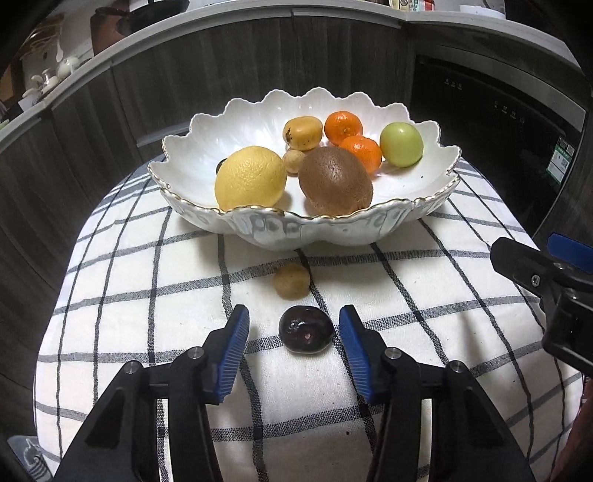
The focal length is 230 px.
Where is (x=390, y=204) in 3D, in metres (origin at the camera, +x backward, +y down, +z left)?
(-0.094, -0.021, -0.043)

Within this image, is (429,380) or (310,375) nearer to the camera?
(429,380)

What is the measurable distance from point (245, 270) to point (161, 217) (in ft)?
0.41

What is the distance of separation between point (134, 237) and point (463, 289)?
30.5 centimetres

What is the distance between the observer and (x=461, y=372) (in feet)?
0.19

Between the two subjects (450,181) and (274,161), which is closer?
(450,181)

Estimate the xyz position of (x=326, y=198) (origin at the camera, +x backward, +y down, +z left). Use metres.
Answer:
(-0.152, -0.037, -0.022)

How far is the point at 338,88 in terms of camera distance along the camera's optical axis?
59.5cm

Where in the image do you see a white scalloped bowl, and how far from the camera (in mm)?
(259, 230), 112 mm

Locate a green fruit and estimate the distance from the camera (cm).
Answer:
(401, 144), 18.5 cm

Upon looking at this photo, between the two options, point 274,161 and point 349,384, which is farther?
point 274,161

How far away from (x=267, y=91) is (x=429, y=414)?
791mm

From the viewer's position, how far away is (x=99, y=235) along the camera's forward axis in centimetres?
20.3

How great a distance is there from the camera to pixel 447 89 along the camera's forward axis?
1.325 feet

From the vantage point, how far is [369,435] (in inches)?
3.43

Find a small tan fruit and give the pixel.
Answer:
(291, 280)

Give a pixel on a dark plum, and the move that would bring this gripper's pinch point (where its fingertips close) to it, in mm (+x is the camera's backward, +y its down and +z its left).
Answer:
[305, 330], offset (19, 5, -6)

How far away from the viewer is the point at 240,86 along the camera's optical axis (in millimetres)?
556

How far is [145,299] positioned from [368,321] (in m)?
0.16

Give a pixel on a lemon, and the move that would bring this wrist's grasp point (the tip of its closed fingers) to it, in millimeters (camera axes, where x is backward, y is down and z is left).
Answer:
[250,178], offset (-22, -87, 30)

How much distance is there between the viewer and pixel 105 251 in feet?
0.60

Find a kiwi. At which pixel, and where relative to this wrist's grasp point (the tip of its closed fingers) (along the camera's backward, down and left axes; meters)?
[335, 181], offset (-0.018, -0.082, -0.029)

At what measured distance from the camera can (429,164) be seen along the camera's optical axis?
180mm
